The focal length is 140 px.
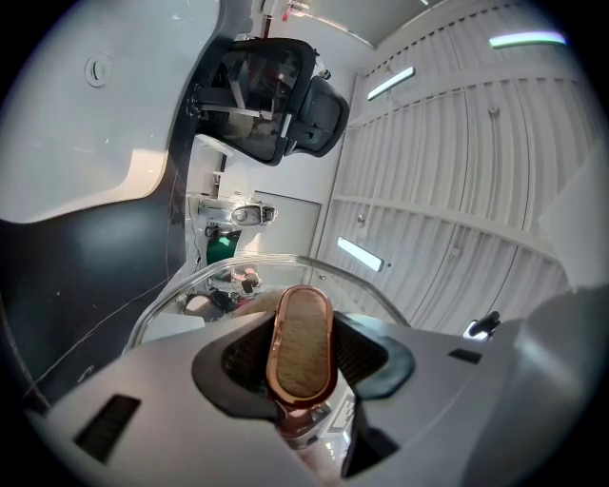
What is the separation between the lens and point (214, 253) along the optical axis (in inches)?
97.26

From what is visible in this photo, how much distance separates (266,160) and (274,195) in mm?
2708

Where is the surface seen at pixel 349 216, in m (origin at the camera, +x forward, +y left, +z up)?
(3.046, -0.987, 0.520)

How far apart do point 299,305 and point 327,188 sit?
12.127 feet

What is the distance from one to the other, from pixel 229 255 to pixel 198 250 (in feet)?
1.897

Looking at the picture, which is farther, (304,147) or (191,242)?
(191,242)

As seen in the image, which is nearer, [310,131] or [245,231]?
[310,131]

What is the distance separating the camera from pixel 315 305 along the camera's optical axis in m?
0.104

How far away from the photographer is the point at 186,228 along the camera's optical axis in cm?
162.8

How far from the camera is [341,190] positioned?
11.442 ft

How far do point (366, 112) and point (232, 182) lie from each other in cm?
311.9

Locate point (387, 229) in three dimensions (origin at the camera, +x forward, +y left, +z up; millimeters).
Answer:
(2079, -1311, 163)

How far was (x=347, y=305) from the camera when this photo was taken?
97.76 inches

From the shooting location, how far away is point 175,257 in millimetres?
276

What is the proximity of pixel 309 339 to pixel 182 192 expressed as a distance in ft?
1.258

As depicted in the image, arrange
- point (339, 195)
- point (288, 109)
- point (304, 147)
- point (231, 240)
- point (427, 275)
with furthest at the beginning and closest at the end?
point (339, 195), point (231, 240), point (427, 275), point (304, 147), point (288, 109)

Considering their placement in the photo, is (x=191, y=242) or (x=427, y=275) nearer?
(x=427, y=275)

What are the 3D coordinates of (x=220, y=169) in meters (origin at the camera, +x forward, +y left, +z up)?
(2.525, 1.730, 1.444)

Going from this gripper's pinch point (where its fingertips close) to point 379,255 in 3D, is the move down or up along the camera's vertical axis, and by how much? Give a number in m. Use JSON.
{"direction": "down", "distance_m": 0.199}

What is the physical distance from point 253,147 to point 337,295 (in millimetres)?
2868

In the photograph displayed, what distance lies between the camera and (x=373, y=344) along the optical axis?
2.38 inches

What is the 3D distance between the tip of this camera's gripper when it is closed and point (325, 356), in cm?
4.0

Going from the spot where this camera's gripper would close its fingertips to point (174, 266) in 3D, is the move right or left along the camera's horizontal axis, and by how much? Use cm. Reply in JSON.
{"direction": "left", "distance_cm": 32.1}

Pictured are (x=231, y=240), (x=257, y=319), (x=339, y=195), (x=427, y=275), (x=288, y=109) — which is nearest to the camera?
(x=257, y=319)

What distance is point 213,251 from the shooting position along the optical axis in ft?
8.095

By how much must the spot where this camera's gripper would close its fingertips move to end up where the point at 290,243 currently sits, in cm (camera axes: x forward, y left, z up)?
(356.8, 36.9, -2.4)

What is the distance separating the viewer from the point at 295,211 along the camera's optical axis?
3468mm
